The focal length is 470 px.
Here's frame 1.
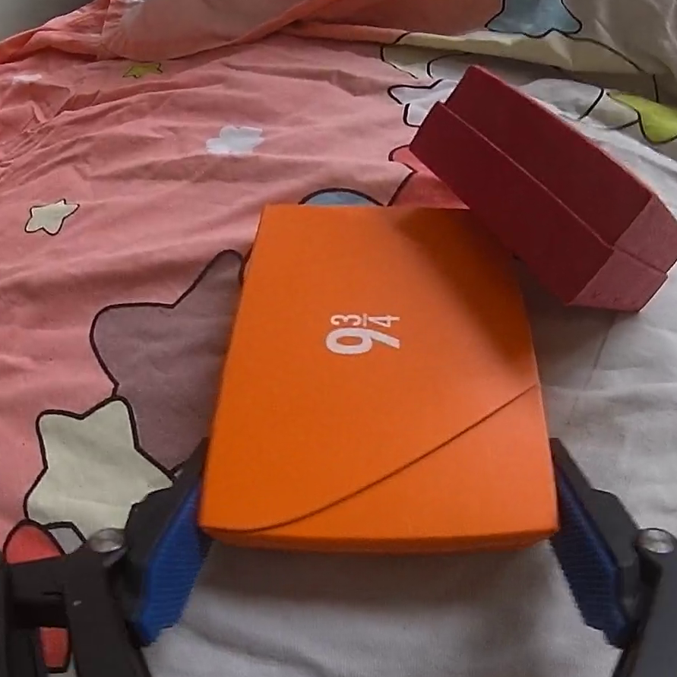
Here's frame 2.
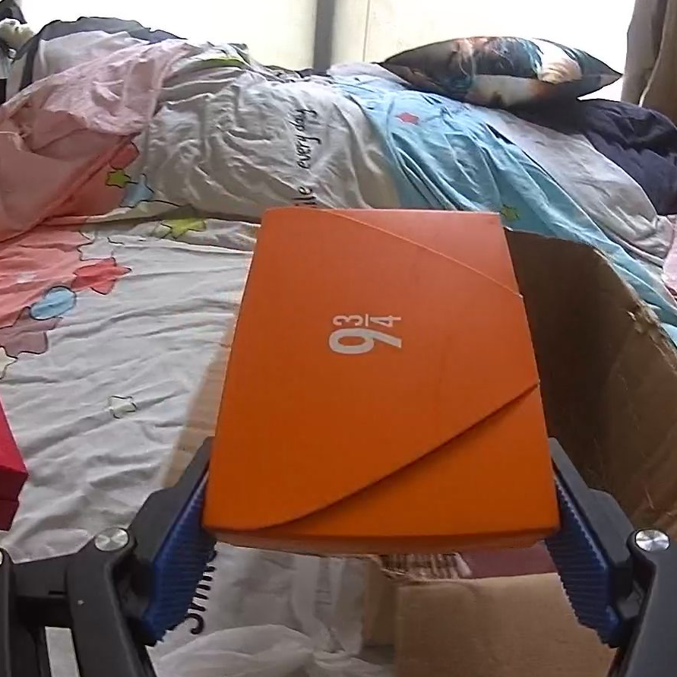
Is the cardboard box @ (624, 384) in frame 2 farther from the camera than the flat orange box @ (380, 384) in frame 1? Yes
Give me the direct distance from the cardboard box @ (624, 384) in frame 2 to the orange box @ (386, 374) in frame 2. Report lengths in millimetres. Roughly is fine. 240 mm
